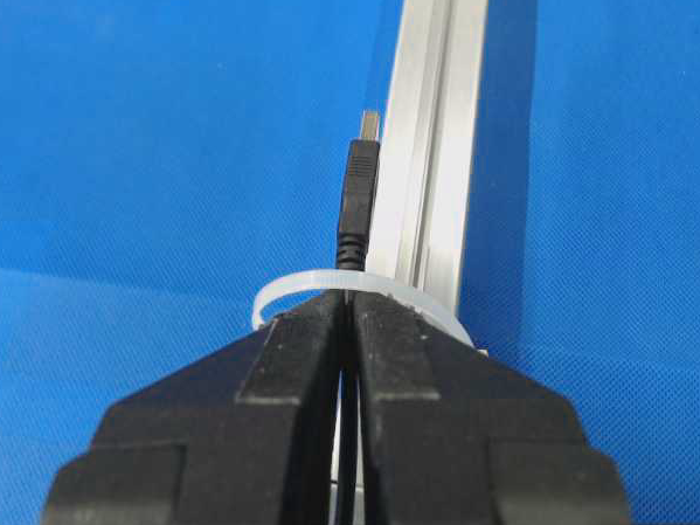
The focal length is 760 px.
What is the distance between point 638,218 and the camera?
26.2 cm

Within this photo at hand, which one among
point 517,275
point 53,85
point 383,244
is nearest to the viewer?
point 383,244

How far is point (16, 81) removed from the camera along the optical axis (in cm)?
29.3

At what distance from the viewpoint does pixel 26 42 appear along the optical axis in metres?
0.303

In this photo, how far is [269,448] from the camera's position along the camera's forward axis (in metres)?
0.073

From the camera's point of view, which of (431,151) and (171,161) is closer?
(431,151)

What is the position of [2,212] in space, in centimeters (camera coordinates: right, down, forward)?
(-12.0, -1.7, 26.4)

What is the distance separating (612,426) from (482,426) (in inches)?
6.54

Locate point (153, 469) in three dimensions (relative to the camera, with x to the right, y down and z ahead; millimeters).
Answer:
(-18, 19, 70)

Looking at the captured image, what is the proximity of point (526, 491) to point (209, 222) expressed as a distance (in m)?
0.207

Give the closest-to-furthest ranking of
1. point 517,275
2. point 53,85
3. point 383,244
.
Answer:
1. point 383,244
2. point 517,275
3. point 53,85

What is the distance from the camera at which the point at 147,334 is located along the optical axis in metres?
0.242

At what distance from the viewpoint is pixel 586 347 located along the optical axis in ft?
0.783

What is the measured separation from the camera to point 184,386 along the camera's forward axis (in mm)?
87

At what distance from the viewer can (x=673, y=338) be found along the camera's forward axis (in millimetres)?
240

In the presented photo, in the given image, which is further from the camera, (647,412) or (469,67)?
(469,67)

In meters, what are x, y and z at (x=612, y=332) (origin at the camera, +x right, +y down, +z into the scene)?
(0.084, 0.022, 0.241)

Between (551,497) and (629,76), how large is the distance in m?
0.259

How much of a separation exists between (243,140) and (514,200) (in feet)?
0.328

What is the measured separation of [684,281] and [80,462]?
225mm

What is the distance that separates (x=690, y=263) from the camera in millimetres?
253

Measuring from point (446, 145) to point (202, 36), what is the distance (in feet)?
0.393

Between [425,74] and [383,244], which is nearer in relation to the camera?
[383,244]
